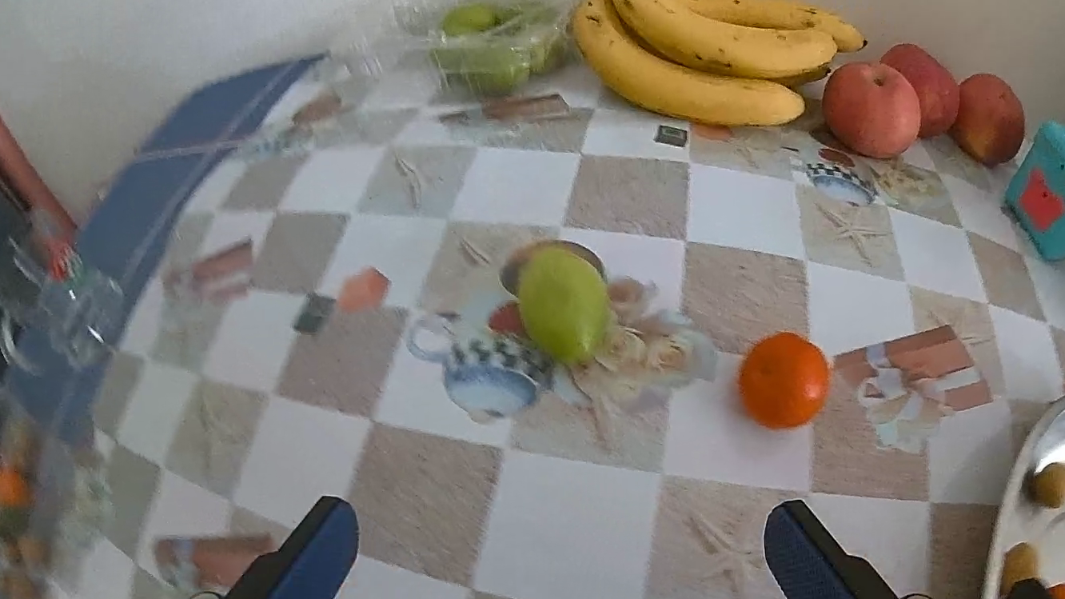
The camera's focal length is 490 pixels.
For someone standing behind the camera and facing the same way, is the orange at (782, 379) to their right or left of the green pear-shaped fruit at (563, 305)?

right

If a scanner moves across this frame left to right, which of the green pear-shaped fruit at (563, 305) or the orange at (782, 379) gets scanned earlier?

the green pear-shaped fruit

